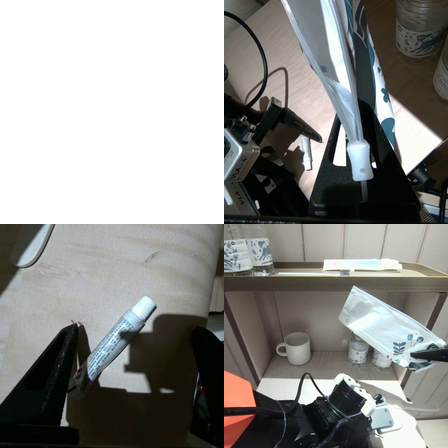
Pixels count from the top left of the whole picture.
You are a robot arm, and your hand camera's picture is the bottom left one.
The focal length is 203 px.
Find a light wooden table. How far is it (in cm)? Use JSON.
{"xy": [136, 264], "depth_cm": 12.7}
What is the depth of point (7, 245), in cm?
14.9
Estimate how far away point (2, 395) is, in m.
0.140
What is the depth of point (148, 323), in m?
0.123
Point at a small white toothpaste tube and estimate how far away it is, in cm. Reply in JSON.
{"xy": [117, 342], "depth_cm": 11.6}
